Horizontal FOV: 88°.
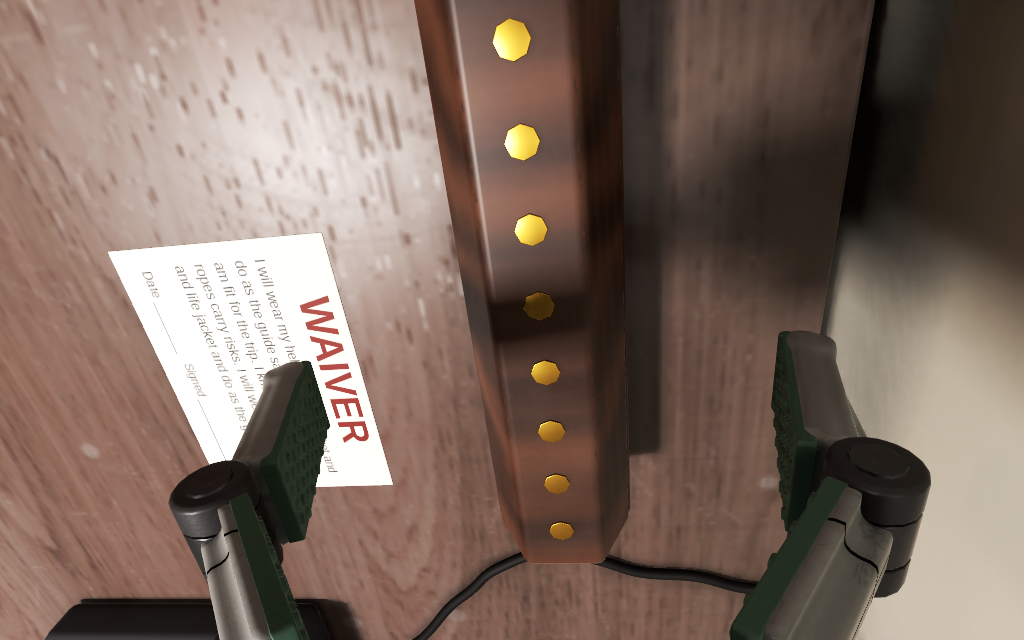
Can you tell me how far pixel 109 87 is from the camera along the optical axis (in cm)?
21.4

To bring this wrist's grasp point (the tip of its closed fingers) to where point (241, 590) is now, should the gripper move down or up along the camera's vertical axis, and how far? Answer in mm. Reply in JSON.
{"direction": "down", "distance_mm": 25}

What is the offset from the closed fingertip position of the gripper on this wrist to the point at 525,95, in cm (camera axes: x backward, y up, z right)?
(1.6, 7.8, -0.3)

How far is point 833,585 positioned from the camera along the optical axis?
0.267 ft

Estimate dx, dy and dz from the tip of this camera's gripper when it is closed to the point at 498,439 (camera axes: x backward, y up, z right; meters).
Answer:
(-0.052, -0.028, -0.012)

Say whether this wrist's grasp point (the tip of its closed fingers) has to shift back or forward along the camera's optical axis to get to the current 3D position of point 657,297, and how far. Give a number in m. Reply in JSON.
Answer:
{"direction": "forward", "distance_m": 0.079}

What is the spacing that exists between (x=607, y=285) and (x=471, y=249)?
0.05 meters

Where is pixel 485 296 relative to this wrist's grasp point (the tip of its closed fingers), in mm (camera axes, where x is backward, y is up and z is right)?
(-14, 26, -16)

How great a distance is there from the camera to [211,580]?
0.10m

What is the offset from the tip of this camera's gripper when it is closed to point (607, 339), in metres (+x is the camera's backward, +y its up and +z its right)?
(-0.027, 0.012, 0.026)

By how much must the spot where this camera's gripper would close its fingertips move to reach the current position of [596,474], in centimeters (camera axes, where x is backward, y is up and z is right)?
(-4.2, -3.9, 2.5)

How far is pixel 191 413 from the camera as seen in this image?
28.8 cm

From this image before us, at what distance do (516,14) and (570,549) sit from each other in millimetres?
192

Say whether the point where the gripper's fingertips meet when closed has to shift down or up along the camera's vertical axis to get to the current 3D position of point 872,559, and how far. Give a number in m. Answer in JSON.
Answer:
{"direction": "down", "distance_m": 0.020}

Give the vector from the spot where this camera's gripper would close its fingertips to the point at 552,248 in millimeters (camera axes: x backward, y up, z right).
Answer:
(-3, 40, 5)

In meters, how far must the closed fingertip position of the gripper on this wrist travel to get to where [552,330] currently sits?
0.02

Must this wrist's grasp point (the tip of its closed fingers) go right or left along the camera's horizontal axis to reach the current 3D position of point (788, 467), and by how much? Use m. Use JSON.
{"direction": "right", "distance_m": 0.049}

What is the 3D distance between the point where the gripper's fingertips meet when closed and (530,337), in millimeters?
21

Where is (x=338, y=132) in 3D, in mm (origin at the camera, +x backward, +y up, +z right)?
(-214, 76, -70)

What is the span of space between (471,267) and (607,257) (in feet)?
0.15
